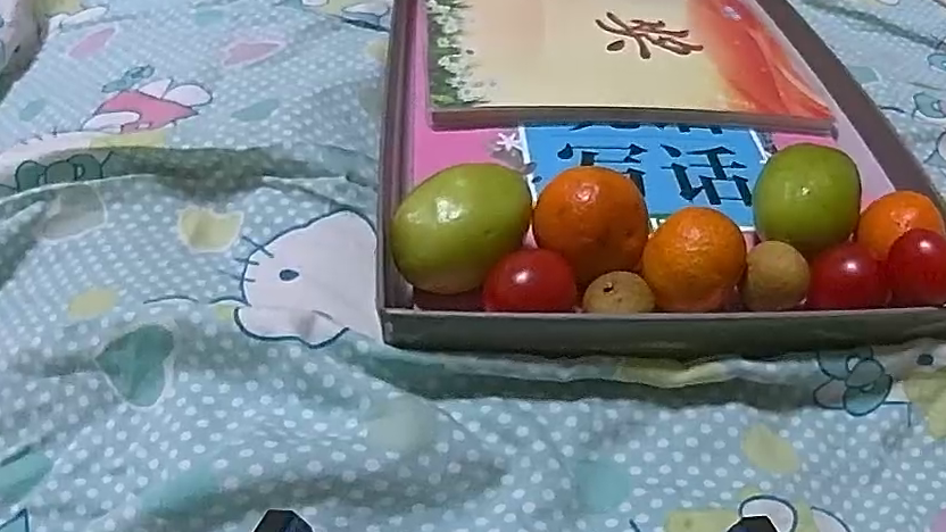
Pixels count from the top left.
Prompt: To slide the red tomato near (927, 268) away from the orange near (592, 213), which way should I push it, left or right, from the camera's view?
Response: Right

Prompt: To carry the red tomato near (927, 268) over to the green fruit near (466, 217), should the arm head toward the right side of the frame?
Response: No

